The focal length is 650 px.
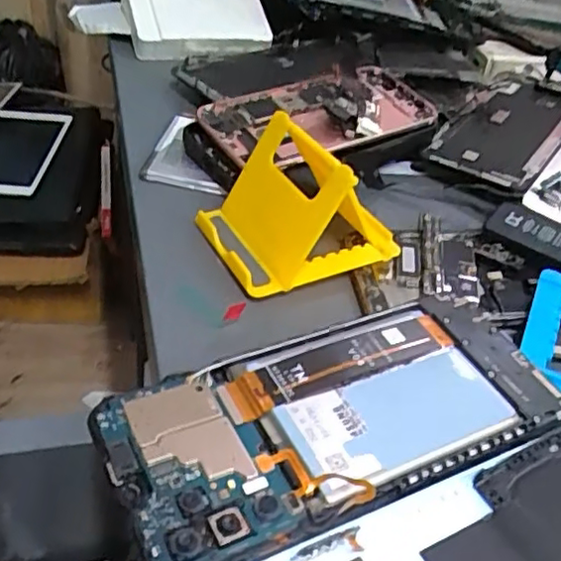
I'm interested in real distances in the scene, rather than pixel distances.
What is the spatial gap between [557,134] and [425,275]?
16.3cm

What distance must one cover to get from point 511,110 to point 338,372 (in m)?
0.270

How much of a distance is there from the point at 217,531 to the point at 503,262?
0.212m

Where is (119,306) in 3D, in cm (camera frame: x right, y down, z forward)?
(-29.5, 4.8, 118.2)

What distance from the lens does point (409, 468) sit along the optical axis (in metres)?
0.207

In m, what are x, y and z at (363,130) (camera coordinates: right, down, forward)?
(0.047, -0.085, 0.368)

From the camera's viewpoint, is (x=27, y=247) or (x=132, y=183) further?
(x=27, y=247)

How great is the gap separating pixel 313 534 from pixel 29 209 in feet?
3.527

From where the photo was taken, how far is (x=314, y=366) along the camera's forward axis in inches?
9.16

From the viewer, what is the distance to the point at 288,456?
0.204 meters

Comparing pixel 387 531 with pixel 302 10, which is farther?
pixel 302 10

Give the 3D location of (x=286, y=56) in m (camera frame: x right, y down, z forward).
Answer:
(0.005, -0.161, 0.470)

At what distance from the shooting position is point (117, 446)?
201mm

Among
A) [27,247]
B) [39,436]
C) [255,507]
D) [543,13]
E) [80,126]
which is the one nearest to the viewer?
[255,507]

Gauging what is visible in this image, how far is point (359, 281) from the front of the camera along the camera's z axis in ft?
1.014

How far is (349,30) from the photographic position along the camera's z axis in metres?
0.496

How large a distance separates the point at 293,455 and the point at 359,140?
214mm

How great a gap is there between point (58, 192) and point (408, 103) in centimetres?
93.4

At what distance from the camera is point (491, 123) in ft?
1.345

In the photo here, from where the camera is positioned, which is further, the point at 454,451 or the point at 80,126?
the point at 80,126

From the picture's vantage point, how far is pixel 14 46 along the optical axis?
1821 millimetres

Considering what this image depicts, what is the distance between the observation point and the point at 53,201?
1.171 metres

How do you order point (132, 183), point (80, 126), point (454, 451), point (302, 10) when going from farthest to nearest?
point (80, 126) → point (302, 10) → point (132, 183) → point (454, 451)
